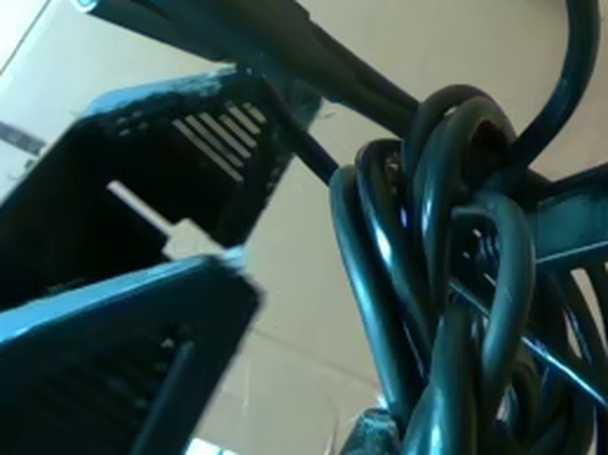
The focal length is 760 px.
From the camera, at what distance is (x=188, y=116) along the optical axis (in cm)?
23.8

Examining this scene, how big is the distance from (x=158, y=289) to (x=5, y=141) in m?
0.906

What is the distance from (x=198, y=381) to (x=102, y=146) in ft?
0.378

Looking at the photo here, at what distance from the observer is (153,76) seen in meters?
1.011

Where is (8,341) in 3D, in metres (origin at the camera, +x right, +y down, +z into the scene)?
(-0.050, 0.019, 0.147)

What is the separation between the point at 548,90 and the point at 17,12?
2.281 ft

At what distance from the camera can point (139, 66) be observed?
3.314 ft

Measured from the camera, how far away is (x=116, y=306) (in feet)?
0.479

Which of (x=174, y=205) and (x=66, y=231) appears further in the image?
(x=174, y=205)

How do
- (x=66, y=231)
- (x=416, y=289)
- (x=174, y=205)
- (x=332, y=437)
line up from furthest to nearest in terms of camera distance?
(x=332, y=437)
(x=174, y=205)
(x=66, y=231)
(x=416, y=289)

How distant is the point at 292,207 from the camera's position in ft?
3.368

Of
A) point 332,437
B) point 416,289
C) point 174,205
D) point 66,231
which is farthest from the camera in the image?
point 332,437

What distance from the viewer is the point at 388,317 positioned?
107 mm

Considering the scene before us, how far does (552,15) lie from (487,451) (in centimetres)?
107.3

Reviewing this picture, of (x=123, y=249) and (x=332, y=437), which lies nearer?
(x=123, y=249)

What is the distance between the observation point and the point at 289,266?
1.018 m

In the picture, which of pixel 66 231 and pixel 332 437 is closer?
pixel 66 231

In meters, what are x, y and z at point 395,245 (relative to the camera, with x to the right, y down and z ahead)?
(0.014, 0.003, 0.112)

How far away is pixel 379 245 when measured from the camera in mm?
114

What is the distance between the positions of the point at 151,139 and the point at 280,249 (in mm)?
779

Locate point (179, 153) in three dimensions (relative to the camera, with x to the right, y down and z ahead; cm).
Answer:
(-3.7, -2.3, 24.5)

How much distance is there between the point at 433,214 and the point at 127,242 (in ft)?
0.479

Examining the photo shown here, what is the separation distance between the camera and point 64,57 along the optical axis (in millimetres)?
1005
